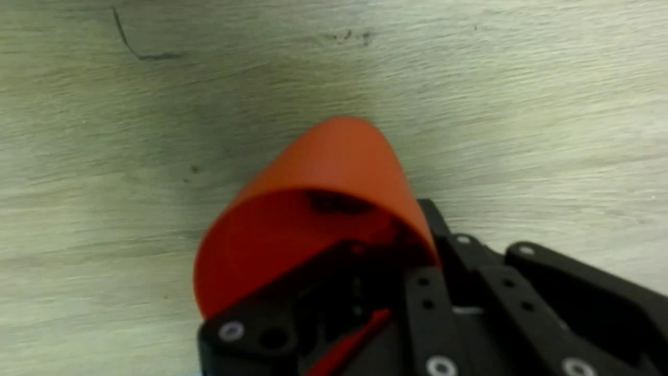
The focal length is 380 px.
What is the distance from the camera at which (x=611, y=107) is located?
250 mm

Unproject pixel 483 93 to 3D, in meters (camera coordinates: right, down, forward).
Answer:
(0.091, -0.059, 0.238)

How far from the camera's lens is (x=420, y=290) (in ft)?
0.308

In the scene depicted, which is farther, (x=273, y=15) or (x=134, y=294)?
(x=134, y=294)

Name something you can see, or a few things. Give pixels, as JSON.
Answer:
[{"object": "cup", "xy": [344, 156]}]

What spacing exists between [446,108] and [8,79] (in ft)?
0.828

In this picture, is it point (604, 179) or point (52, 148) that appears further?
point (604, 179)

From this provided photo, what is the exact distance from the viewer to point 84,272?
11.00 inches

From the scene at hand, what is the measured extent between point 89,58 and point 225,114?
0.076m

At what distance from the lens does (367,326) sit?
0.123 m

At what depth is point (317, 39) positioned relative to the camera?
8.47 inches

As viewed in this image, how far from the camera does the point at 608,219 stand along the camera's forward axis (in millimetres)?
295

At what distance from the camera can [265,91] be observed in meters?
0.227

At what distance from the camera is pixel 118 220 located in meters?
0.261

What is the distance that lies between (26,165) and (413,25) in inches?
9.78

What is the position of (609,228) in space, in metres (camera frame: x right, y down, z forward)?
(0.213, 0.031, 0.299)

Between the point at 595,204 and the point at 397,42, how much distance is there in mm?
198

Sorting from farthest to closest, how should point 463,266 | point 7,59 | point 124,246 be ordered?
point 124,246 → point 7,59 → point 463,266
